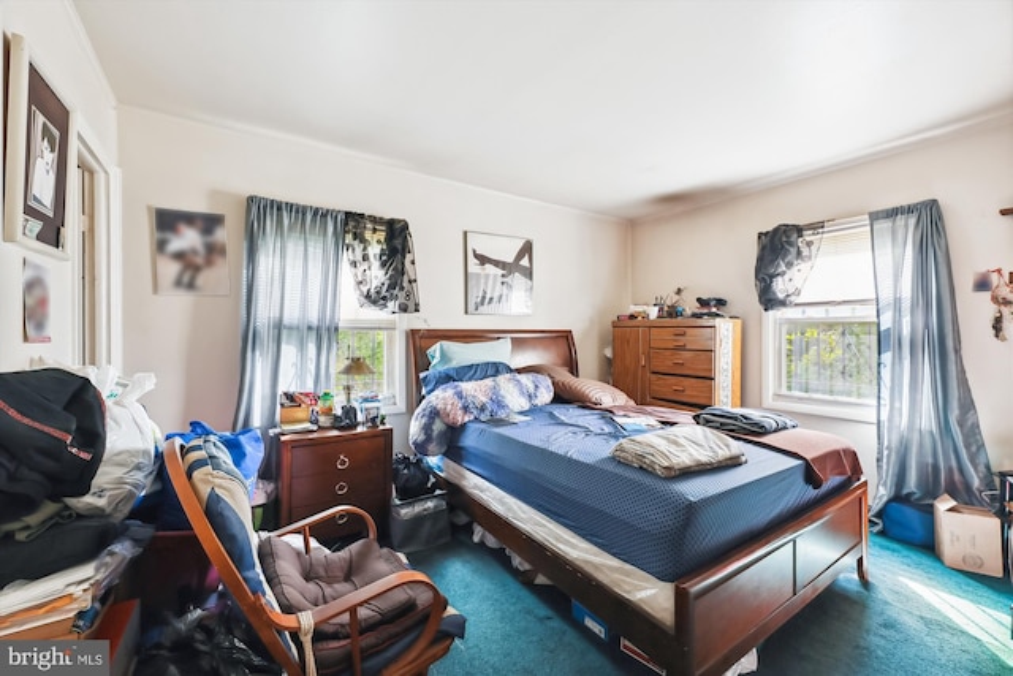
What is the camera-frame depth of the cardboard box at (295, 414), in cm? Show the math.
Opposite edges: (279, 415), (311, 414)
Physical size across the line of sight ≈ 20.3 cm
Apparent size = √((311 − 279)² + (415 − 414)²) = 32 px
Focal length ≈ 420 px
Distance from the camera = focal length × physical size / apparent size = 420 × 20.3 / 32 = 266.4 cm
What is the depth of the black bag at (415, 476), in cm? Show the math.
Opposite edges: (401, 452), (401, 501)
Physical size across the line of sight ≈ 32.3 cm
Apparent size = 501 − 452 = 49 px
Distance from the camera = focal length × physical size / apparent size = 420 × 32.3 / 49 = 276.9 cm
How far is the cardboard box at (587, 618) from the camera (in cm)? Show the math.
Opposite edges: (570, 607), (609, 637)
Physical size across the line of sight ≈ 21.2 cm
Apparent size = √((609 − 570)² + (637 − 607)²) = 49 px
Distance from the camera = focal length × physical size / apparent size = 420 × 21.2 / 49 = 181.7 cm
